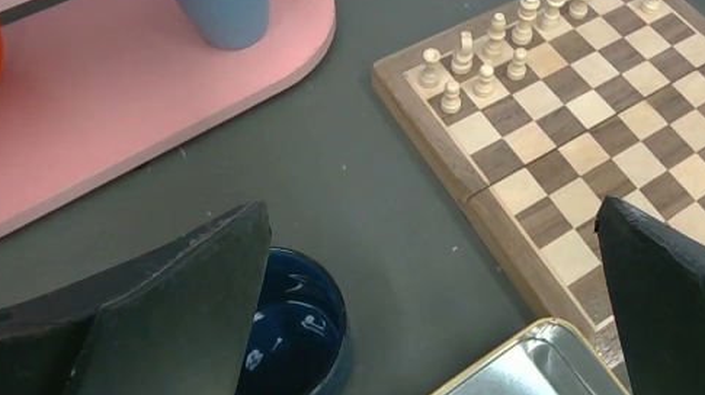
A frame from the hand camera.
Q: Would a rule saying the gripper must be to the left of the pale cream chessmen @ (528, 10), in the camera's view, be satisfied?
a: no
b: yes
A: b
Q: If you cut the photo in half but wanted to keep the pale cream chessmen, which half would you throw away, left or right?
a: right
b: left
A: b
